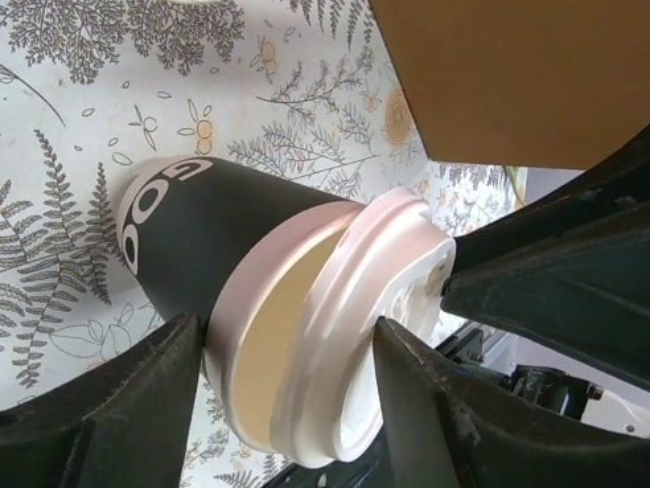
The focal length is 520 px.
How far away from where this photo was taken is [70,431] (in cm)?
6.2

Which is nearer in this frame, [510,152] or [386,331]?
[386,331]

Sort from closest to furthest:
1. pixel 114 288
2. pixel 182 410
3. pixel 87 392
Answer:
1. pixel 87 392
2. pixel 182 410
3. pixel 114 288

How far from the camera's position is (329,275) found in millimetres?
141

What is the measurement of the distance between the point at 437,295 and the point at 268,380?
0.07m

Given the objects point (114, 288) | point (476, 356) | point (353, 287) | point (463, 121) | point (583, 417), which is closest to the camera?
point (353, 287)

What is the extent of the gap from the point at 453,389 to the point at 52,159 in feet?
0.56

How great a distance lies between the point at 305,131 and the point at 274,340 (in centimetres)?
19.3

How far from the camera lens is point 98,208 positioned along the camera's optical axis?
210 millimetres

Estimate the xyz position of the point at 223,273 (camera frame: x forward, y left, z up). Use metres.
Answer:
(0.154, 0.030, -0.009)

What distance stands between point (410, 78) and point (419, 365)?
1.064 feet

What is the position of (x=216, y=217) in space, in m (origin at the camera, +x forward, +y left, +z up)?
(0.173, 0.037, 0.009)

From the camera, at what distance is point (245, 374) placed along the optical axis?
0.467 ft

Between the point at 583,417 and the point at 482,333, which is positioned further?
the point at 482,333

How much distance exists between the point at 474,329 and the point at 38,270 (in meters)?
0.55

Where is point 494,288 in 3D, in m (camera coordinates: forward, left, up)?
(0.167, -0.053, -0.014)

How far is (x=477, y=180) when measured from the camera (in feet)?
1.85

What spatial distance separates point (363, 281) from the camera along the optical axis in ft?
0.47

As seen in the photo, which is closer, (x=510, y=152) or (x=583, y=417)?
(x=510, y=152)

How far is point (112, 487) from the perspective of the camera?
73 mm

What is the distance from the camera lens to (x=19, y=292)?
18.8 cm

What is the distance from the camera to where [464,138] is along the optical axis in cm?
41.2

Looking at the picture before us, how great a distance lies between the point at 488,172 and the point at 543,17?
296mm
